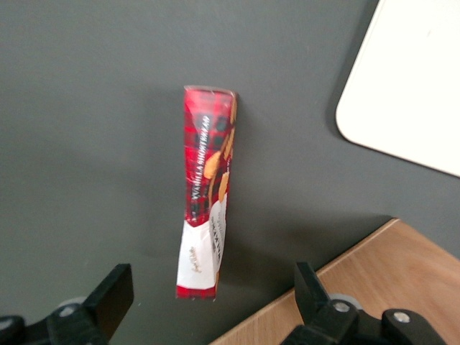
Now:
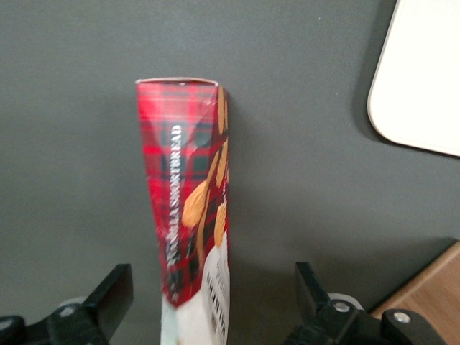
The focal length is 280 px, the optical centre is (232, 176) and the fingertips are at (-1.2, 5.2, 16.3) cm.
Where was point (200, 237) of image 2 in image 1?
[210, 190]
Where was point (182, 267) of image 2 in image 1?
[200, 202]
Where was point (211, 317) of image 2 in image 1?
[212, 242]
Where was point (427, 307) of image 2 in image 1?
[362, 260]
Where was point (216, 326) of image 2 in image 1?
[215, 250]
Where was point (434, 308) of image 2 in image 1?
[367, 261]
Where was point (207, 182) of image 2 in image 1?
[220, 153]
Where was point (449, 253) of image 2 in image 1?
[385, 225]
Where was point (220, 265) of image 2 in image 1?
[220, 215]
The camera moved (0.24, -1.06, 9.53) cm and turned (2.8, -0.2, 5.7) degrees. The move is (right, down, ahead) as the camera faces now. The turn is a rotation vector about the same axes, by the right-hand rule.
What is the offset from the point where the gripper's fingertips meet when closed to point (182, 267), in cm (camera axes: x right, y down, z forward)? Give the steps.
Same point in image 1: (200, 202)
Lens distortion: small
Without the rotation = (200, 202) rotated by (-2.8, 0.2, -5.7) degrees = (204, 219)
Shift in y = 219 - 267 = -48 px
Pixels from centre = 219 - 176 = 43 px
Depth = (focal length × move down - pixels from centre × move ahead) / shift = (280 × (-1.06) - 43 × 9.53) / (-48) = (-296.8 - 409.79) / (-48) = -706.59 / (-48) = 14.7 cm
Right of the camera = (x - centre x) × depth / focal length = (182 - 232) × 14.7 / 280 = -2.6 cm
Down from the camera = (y - centre y) × depth / focal length = (267 - 176) × 14.7 / 280 = 4.8 cm
Offset = (right, down, depth) - fingertips = (-2.6, 4.8, 14.7) - (-1.2, 5.2, 16.3) = (-1.4, -0.4, -1.6) cm
If I closed now, would that point be between the fingertips? yes
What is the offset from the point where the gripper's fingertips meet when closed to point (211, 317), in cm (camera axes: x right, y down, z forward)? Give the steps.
Same point in image 1: (212, 242)
Lens distortion: small
Without the rotation = (212, 242) rotated by (-2.8, 0.2, -5.7) degrees = (220, 258)
Shift in y = 258 - 317 = -59 px
Pixels from centre = 258 - 176 = 82 px
Depth = (focal length × move down - pixels from centre × move ahead) / shift = (280 × (-1.06) - 82 × 9.53) / (-59) = (-296.8 - 781.46) / (-59) = -1078.26 / (-59) = 18.3 cm
Right of the camera = (x - centre x) × depth / focal length = (211 - 232) × 18.3 / 280 = -1.4 cm
Down from the camera = (y - centre y) × depth / focal length = (317 - 176) × 18.3 / 280 = 9.2 cm
Offset = (right, down, depth) - fingertips = (-1.4, 9.2, 18.3) - (-1.2, 5.2, 16.3) = (-0.2, 4.0, 2.0) cm
If I closed now, would that point be between the fingertips? no
